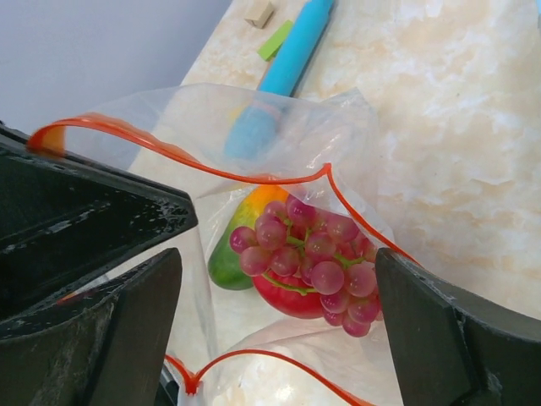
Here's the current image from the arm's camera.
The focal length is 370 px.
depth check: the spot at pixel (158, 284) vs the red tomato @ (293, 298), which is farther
the red tomato @ (293, 298)
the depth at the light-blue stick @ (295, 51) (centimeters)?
~39.7 cm
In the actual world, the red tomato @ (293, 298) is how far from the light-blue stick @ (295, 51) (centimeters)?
~27.3 cm
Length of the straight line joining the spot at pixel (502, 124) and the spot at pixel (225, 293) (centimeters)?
~29.1 cm
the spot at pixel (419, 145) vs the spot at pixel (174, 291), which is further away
the spot at pixel (419, 145)
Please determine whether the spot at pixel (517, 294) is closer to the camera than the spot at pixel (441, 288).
no
